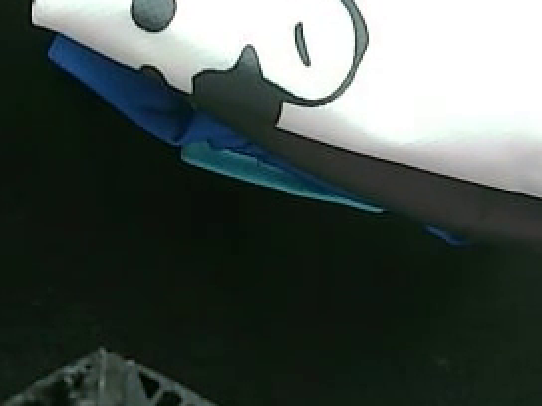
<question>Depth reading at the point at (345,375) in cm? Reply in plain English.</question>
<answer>Depth: 29.4 centimetres.</answer>
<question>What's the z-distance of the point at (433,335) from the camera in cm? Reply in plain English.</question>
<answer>I'd say 30.1 centimetres.</answer>
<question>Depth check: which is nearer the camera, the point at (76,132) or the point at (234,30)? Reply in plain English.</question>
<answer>The point at (234,30), I think.</answer>
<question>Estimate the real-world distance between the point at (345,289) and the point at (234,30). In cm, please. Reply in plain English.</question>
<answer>approx 11.4 centimetres</answer>
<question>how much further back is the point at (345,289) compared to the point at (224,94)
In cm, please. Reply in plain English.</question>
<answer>Approximately 8.2 centimetres.</answer>
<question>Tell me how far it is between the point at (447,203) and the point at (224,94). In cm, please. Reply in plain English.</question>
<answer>6.2 centimetres or so.</answer>
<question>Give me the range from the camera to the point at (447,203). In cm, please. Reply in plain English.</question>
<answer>The point at (447,203) sits about 23.0 centimetres away.</answer>
